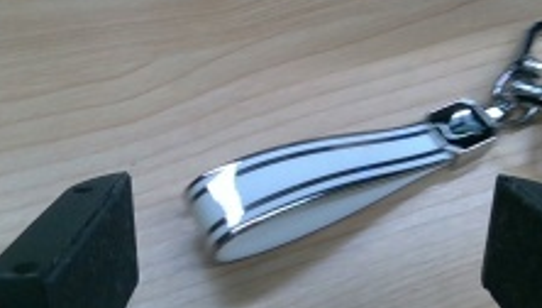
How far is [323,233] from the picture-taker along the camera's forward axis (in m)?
0.139

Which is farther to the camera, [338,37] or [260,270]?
[338,37]

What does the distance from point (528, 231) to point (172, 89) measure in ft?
0.368

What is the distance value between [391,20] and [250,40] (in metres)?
0.050

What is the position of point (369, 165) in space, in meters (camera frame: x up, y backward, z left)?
(-0.003, -0.134, -0.025)

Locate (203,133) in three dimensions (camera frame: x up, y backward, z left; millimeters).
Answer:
(6, -155, 20)

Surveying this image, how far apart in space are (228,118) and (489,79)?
86 mm

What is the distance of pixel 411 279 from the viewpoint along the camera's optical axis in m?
0.133

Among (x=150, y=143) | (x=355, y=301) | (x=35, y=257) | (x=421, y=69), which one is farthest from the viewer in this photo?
(x=421, y=69)

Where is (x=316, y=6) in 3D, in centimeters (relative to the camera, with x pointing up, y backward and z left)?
(5.2, -18.9, -1.6)

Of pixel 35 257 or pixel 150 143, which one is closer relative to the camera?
pixel 35 257

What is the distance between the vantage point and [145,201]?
0.142 m

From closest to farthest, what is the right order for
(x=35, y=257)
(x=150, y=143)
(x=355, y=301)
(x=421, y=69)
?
(x=35, y=257) < (x=355, y=301) < (x=150, y=143) < (x=421, y=69)

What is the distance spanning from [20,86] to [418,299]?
5.13 inches

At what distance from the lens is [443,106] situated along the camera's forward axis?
0.166 metres

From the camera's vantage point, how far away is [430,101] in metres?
0.167

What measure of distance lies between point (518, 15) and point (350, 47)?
0.065m

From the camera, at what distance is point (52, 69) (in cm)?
16.6

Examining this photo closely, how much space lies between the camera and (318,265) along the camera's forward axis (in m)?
0.134

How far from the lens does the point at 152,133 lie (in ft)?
0.507

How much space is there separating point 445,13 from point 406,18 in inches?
0.58

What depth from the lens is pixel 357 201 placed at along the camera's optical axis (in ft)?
0.447

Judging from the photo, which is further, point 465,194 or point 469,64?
point 469,64
